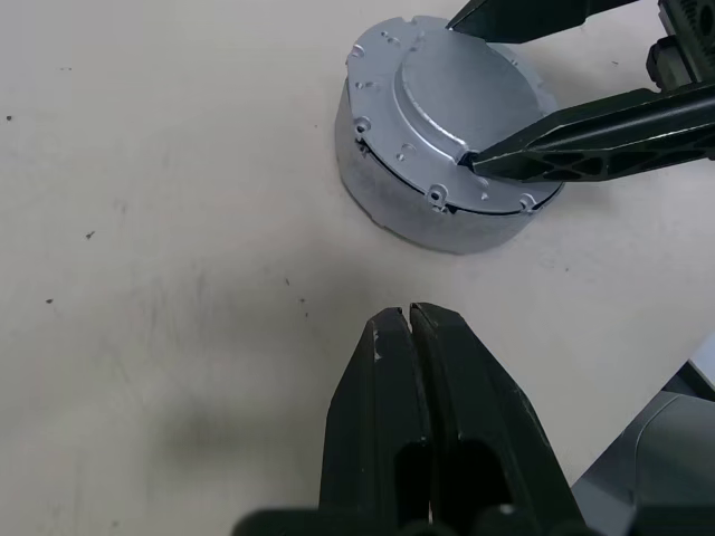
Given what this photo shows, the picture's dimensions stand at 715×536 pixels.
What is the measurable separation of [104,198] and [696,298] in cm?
25.3

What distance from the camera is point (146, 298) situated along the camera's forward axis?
5.31 inches

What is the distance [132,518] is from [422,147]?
0.134 metres

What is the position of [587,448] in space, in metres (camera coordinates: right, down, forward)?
(0.081, 0.064, 0.156)

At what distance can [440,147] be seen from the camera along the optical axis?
14.5cm

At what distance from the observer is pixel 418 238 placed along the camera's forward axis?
0.162m

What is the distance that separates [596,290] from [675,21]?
101 millimetres

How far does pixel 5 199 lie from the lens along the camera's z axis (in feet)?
0.446

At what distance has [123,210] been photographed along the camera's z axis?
145 mm

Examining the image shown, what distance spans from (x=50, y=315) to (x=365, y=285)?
97 mm

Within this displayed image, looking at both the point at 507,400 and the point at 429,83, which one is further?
the point at 429,83

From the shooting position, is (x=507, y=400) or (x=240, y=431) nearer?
(x=507, y=400)

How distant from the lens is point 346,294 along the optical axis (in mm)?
154

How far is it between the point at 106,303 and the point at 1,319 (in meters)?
0.026

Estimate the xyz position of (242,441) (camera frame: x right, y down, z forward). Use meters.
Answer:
(-0.033, 0.048, 0.124)

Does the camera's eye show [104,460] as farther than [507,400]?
Yes

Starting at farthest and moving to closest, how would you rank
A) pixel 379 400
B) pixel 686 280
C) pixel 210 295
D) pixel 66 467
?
pixel 686 280
pixel 210 295
pixel 66 467
pixel 379 400

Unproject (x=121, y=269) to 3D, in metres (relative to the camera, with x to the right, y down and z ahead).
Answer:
(-0.074, 0.000, 0.136)

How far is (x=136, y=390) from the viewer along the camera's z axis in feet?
0.403

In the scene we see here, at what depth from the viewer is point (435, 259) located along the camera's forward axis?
0.171 metres

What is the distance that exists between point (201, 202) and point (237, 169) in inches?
0.78

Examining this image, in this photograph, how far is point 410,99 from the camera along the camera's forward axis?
14.5cm

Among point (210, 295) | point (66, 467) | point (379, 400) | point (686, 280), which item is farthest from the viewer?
point (686, 280)
